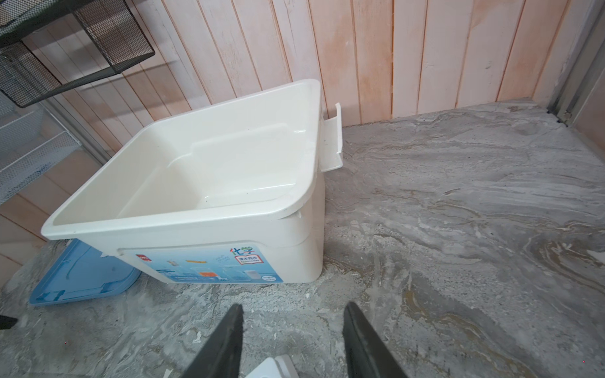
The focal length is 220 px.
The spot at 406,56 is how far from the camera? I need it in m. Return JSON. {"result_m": 0.425}
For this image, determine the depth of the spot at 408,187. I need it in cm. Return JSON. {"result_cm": 36.4}
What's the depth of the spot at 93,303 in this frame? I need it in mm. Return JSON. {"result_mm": 369}
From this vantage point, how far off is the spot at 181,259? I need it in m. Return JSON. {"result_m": 0.259}
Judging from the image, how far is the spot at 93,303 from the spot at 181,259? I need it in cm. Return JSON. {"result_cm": 26.9}
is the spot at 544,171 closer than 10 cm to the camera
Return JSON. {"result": false}
